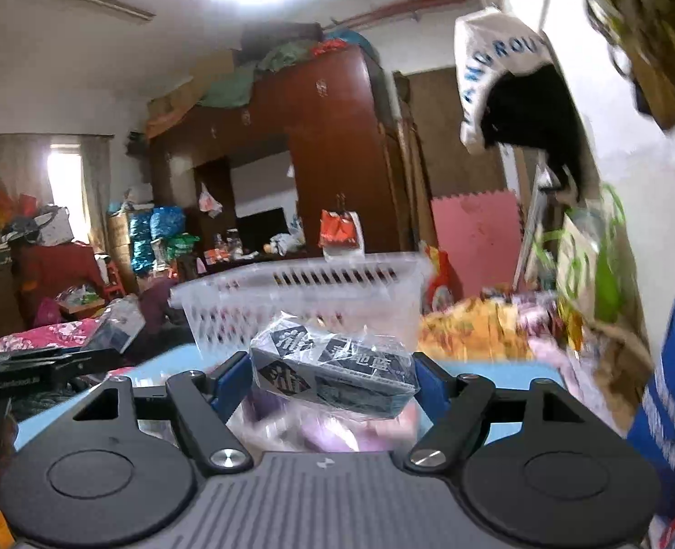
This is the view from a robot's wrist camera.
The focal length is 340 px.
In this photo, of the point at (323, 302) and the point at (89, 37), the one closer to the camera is the point at (323, 302).
